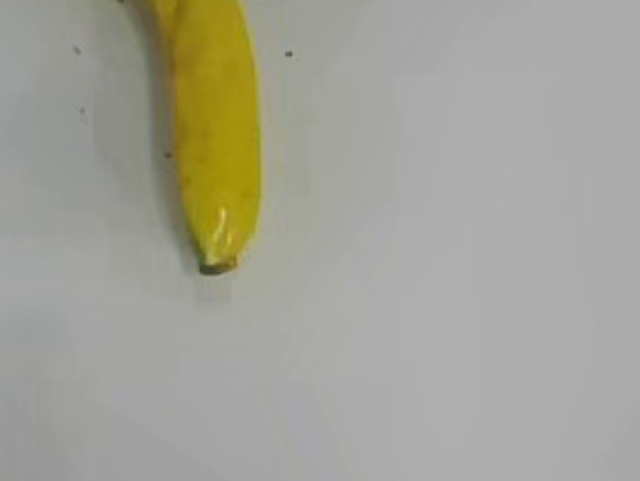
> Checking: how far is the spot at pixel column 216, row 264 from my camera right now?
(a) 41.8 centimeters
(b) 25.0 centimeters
a
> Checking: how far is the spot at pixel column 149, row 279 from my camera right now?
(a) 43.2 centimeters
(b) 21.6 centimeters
a
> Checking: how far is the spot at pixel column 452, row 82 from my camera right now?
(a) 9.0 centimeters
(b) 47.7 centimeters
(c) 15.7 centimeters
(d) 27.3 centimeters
b
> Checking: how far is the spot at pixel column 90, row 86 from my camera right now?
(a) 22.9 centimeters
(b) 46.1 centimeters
b
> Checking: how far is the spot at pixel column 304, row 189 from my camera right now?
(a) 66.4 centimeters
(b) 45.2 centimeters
b
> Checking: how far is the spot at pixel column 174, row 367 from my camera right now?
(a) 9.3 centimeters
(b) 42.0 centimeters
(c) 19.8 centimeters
b
